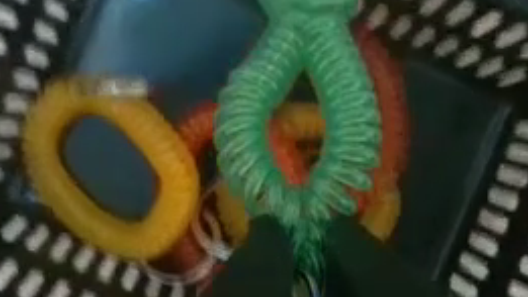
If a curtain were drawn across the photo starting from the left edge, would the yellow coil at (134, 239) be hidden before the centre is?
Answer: yes
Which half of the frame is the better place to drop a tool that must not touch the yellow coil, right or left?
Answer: right
